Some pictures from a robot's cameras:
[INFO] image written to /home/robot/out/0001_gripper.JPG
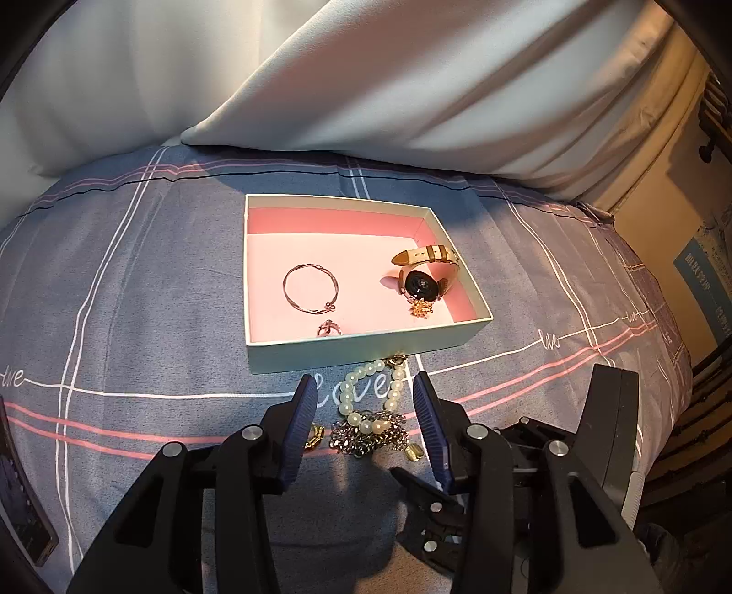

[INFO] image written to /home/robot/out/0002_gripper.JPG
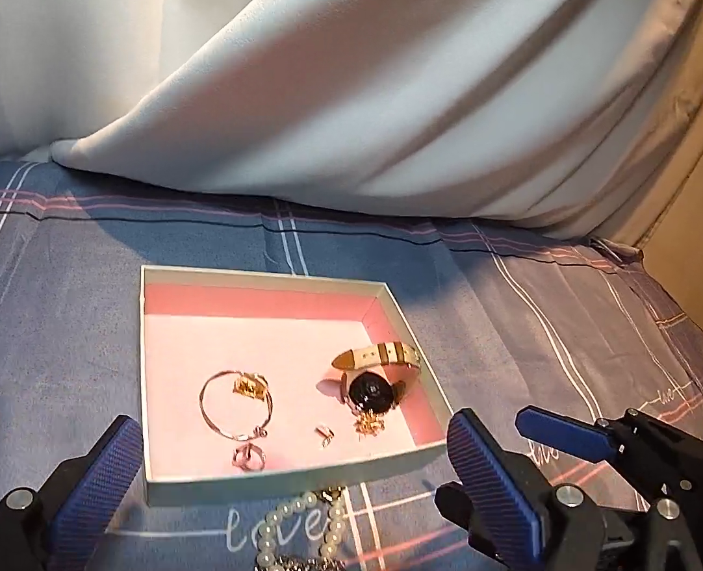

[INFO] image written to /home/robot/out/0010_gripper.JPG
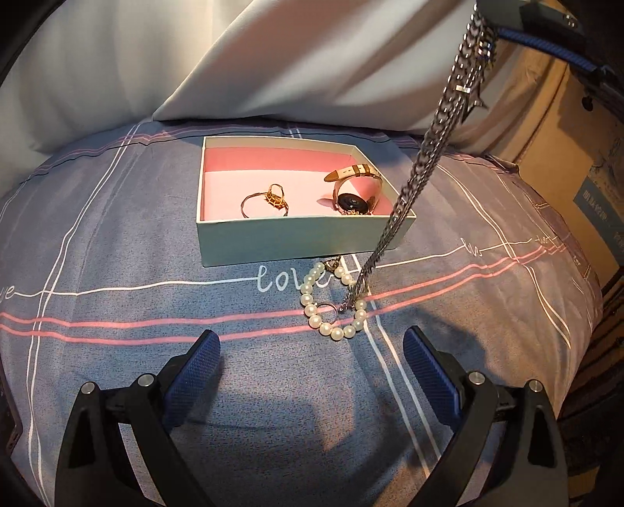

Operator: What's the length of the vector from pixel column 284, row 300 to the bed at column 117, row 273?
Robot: It's about 15.0 cm.
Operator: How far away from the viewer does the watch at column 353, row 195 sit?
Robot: Somewhere near 28.5 cm.
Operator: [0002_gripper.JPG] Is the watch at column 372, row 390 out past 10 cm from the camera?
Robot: Yes.
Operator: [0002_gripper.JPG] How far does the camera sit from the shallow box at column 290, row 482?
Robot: About 19.7 cm.
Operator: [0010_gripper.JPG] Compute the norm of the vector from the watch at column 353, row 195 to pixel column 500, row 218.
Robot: Just about 33.4 cm.
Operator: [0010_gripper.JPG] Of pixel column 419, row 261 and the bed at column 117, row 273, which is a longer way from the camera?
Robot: Pixel column 419, row 261 is further away.
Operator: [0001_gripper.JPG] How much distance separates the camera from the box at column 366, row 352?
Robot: The box at column 366, row 352 sits about 20.7 cm away.
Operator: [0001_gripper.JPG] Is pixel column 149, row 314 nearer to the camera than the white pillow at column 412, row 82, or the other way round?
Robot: The closer one is pixel column 149, row 314.
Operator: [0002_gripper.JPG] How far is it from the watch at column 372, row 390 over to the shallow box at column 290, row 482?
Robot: About 11.7 cm apart.
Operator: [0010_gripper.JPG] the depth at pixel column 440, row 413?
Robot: Around 6.5 cm.
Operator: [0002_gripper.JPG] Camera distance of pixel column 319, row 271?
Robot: I'd estimate 39.1 cm.
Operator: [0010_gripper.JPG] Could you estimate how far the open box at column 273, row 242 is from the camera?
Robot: 18.6 cm, roughly.
